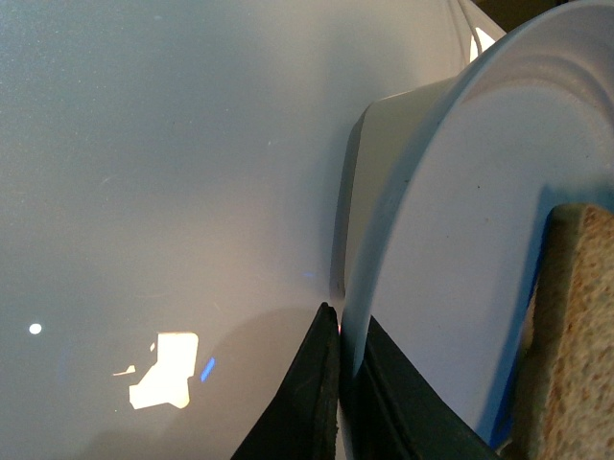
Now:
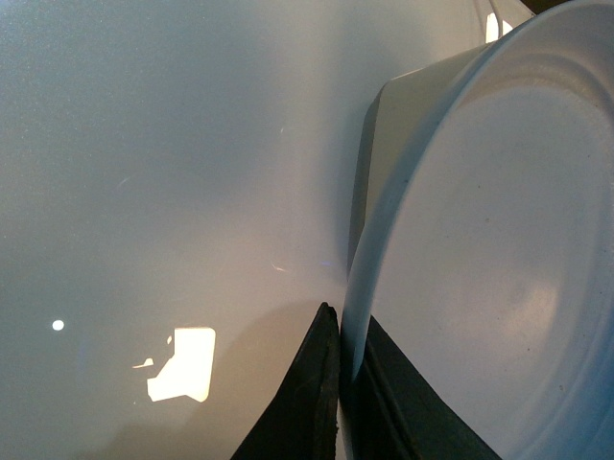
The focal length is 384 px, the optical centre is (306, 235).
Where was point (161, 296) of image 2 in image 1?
[146, 303]
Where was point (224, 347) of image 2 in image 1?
[206, 354]
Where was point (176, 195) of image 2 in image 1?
[163, 203]
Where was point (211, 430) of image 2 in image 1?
[191, 437]
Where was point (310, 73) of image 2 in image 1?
[298, 88]
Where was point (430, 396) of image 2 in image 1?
on the gripper
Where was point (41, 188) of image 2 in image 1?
[29, 193]
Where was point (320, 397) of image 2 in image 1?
on the gripper
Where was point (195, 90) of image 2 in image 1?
[186, 101]
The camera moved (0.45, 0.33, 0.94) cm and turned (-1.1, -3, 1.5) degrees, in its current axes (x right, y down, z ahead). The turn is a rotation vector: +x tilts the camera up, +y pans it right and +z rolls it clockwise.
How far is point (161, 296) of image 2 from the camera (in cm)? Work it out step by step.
Same point in image 1: (146, 303)
Lens distortion: small
With the camera's turn undone = (146, 303) rotated by (1.1, 3, -1.5) degrees = (171, 298)
Disparity in x = 171 - 161 = 10 px
Pixels from centre = 171 - 306 = -135 px
Depth = (focal length * move right - pixels from centre * move ahead) / disparity = (384 * 0.45 - (-135) * 0.94) / 10 = (172.8 - (-126.9)) / 10 = 299.7 / 10 = 30.0 cm
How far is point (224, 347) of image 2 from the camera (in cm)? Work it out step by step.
Same point in image 1: (206, 354)
Lens distortion: small
With the camera's turn undone = (206, 354) rotated by (1.1, 3, -1.5) degrees = (231, 347)
Disparity in x = 231 - 224 = 7 px, too small to triangulate
Depth by eye: about 33.9 cm
